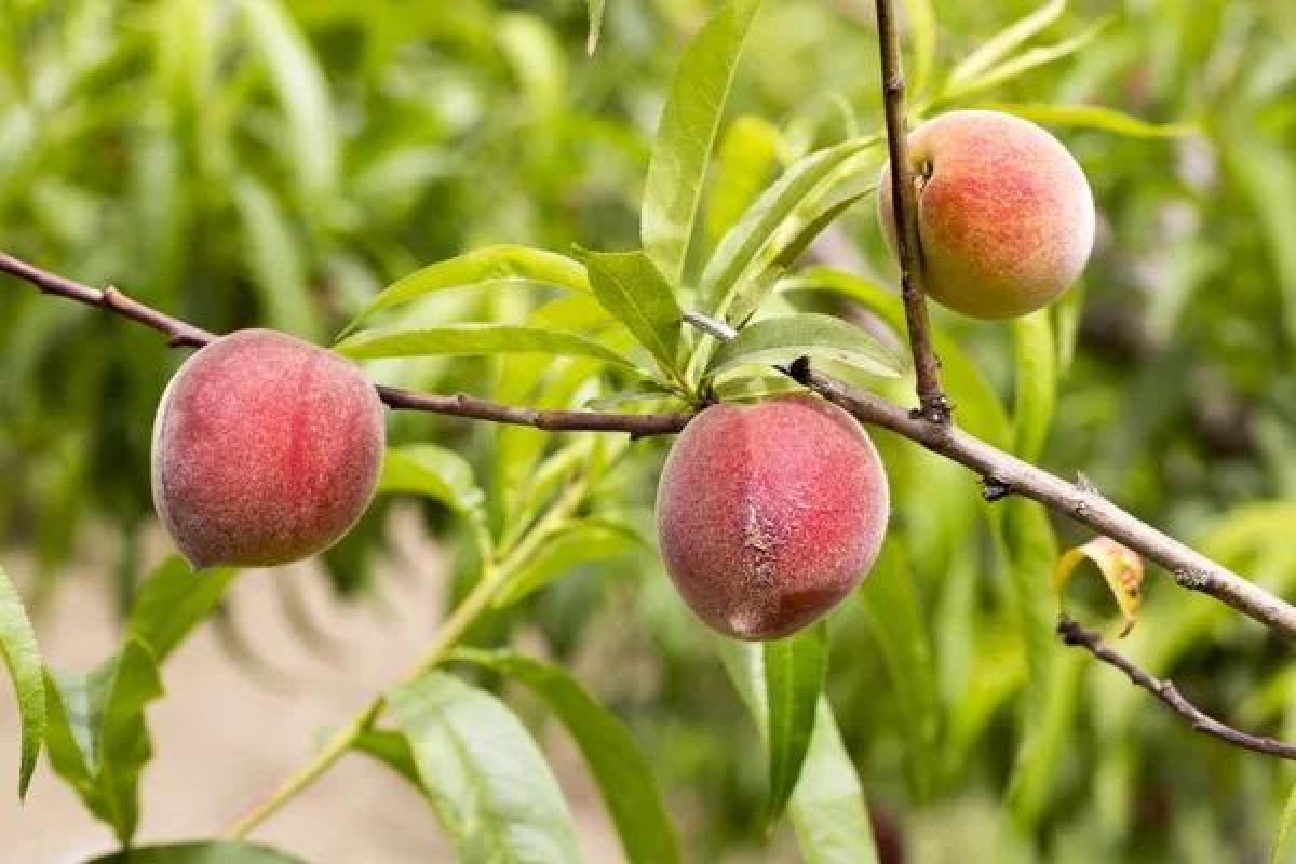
Edge to edge, how wide is the dried curled leaf at (1111, 571)? Use cm.
2.5
Test: the peach at (770, 515) width greater than 4 cm?
yep
How long would a straight line from the dried curled leaf at (1111, 571) to the peach at (770, 515) be? Use cm.
13.2
